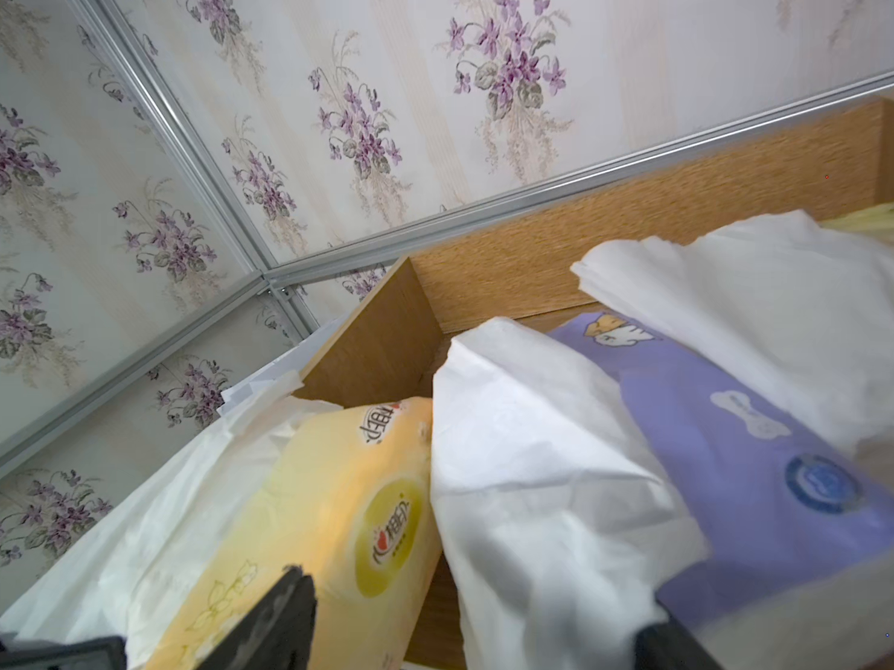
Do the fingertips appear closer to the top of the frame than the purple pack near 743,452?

no

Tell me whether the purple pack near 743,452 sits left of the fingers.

no

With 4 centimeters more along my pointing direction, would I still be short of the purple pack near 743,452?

no

